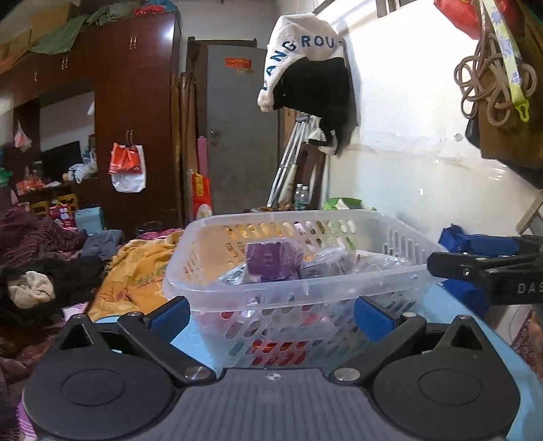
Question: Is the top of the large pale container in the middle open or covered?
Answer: Open at the top

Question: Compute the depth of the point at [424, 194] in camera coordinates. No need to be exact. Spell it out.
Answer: thirty-two inches

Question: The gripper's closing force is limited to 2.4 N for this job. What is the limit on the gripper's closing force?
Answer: The closing force is limited to 2.4 N.

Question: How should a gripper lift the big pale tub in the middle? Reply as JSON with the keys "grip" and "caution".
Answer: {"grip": "hold it firmly by the rim", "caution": "keep it level so the contents don't spill"}

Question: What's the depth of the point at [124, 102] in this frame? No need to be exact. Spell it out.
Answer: sixty-nine inches

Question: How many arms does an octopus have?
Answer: An octopus has eight arms.

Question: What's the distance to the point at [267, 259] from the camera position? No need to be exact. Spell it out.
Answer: ten inches

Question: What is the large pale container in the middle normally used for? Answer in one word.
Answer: Storage

